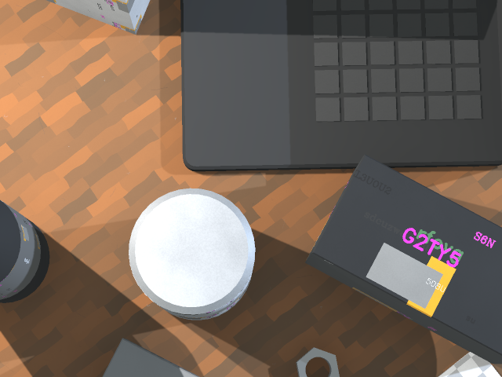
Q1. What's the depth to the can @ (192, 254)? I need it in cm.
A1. The camera sees the can @ (192, 254) at a depth of 73.2 cm.

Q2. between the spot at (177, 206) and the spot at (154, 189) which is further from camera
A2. Depth comparison of the spot at (177, 206) and the spot at (154, 189): the farther is the spot at (154, 189).

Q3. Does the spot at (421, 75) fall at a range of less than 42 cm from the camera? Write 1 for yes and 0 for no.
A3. 0

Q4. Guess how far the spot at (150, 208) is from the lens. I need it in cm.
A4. From where the picture was taken, the spot at (150, 208) is about 73.7 cm away.

